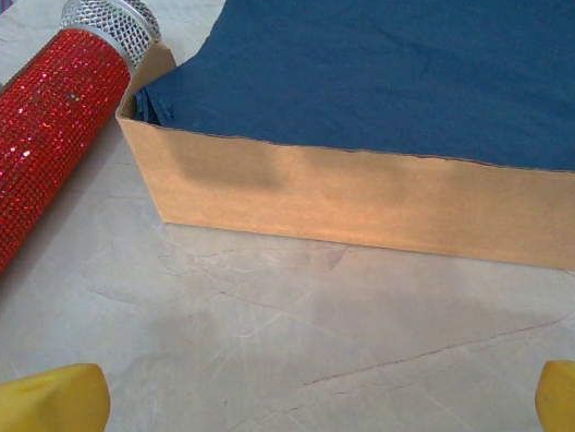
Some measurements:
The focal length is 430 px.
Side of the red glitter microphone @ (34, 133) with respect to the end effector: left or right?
left
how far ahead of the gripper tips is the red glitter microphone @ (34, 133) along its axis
10 cm
